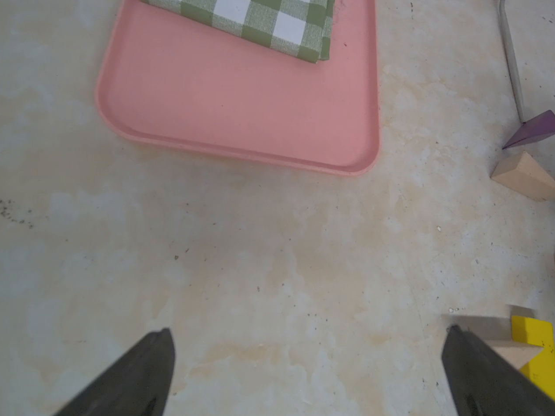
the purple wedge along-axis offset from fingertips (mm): 230
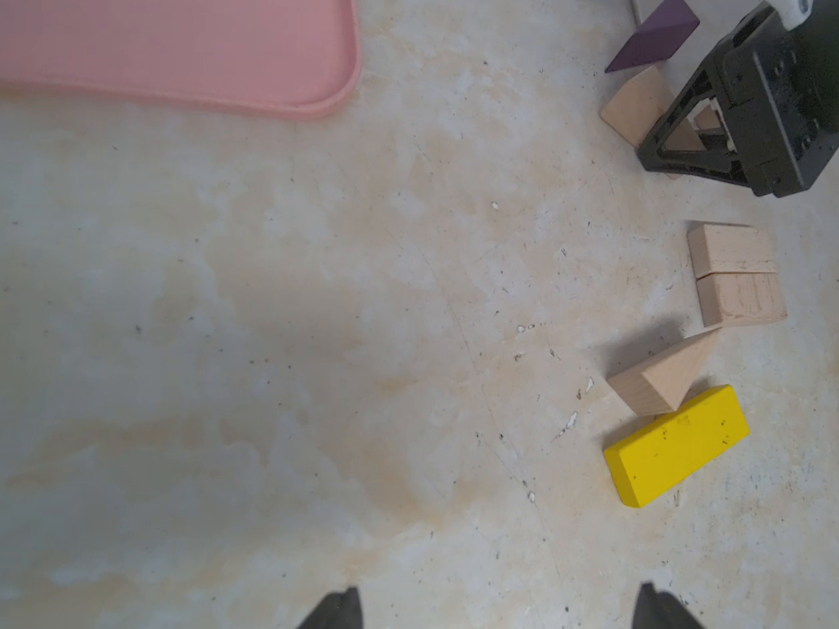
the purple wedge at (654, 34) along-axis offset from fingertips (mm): 266
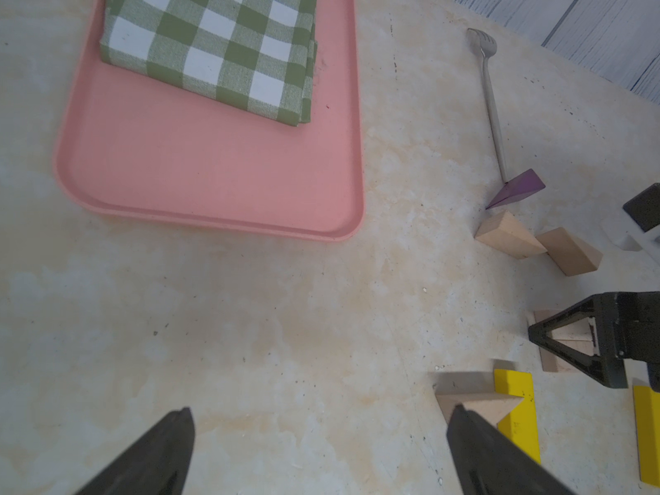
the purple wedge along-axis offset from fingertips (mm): 230
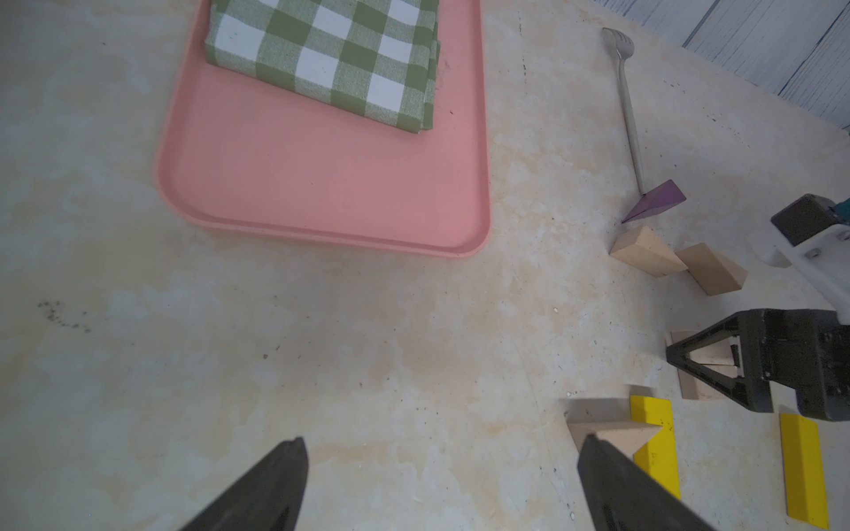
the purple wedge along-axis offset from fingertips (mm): 232
